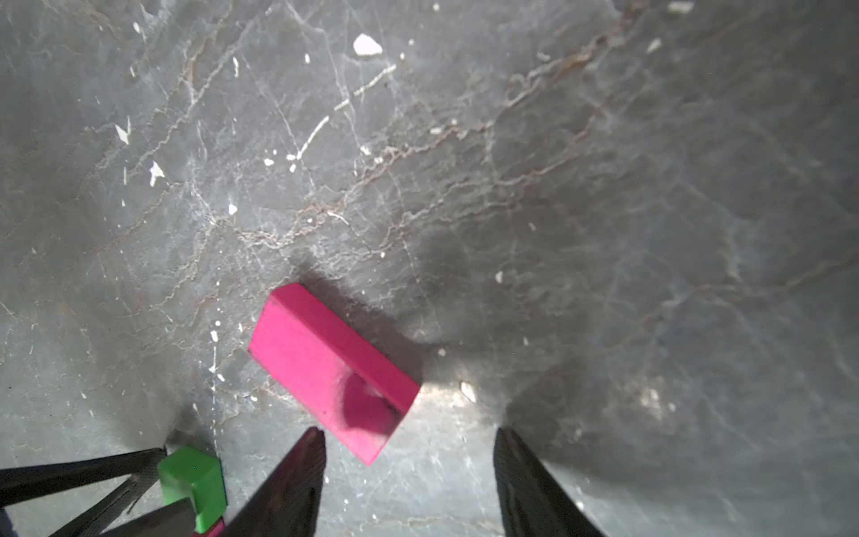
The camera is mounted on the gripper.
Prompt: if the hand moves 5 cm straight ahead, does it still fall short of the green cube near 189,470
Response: no

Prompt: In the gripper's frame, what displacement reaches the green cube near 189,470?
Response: It's 11.8 cm left, 7.0 cm down and 3.3 cm forward in the gripper's frame.

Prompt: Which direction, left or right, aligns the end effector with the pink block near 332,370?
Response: Pretty sure it's left.

